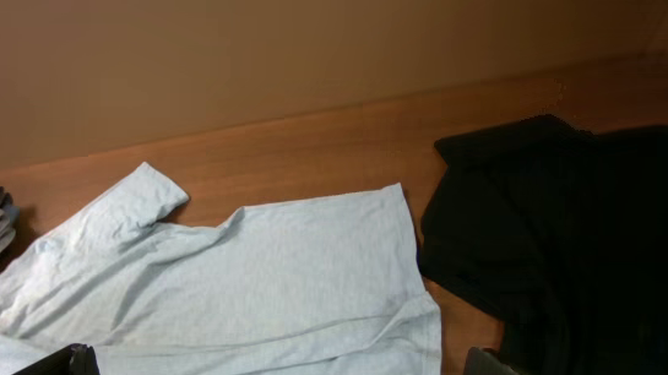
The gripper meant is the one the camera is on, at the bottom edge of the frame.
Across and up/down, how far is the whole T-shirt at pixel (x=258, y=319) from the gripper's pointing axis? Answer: left by 0.030 m and down by 0.245 m
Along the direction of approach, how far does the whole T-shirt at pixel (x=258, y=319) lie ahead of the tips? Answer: 0.324 m
